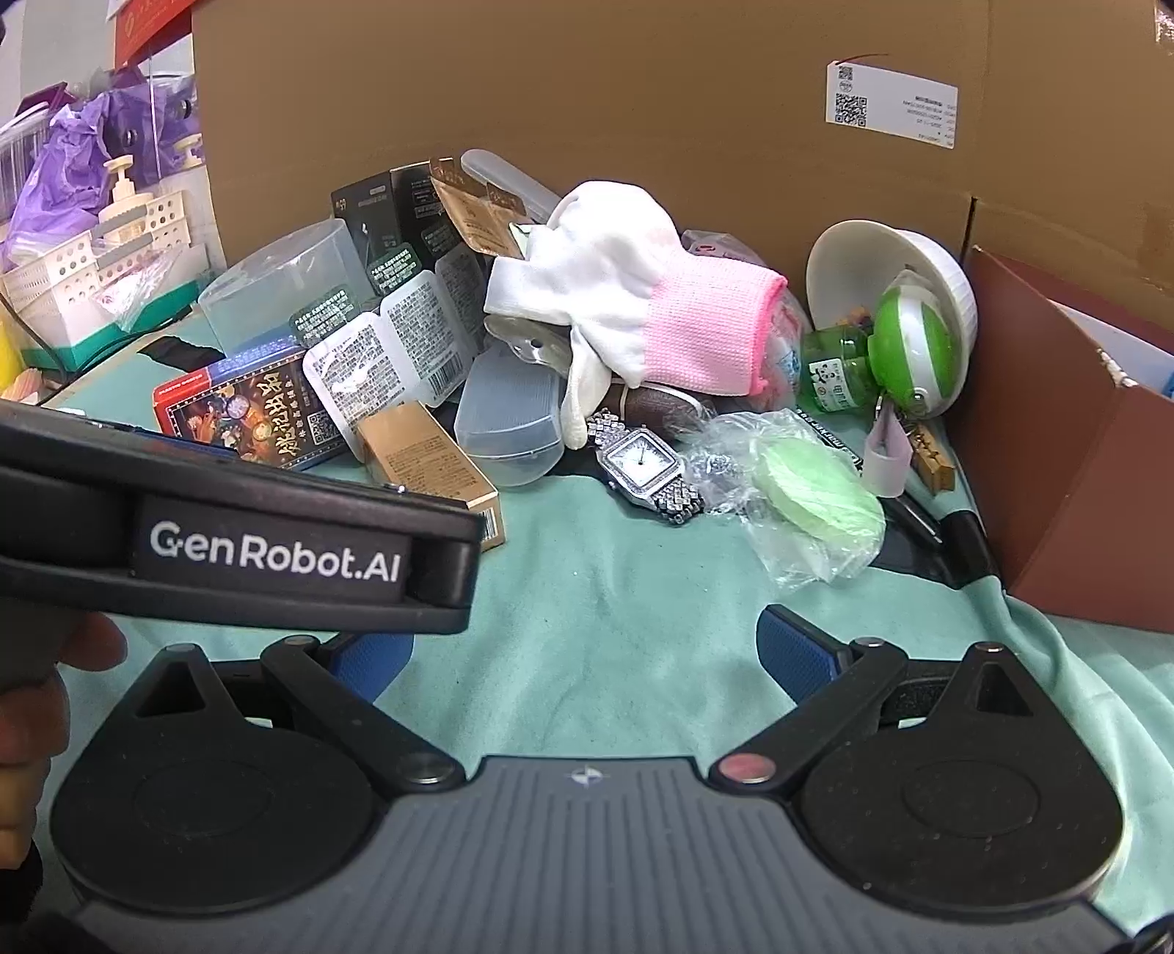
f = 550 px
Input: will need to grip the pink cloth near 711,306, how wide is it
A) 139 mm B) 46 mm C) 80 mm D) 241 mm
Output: B
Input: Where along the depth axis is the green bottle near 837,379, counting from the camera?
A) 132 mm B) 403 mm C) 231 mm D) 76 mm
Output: C
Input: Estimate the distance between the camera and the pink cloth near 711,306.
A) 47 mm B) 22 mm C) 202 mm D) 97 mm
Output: C
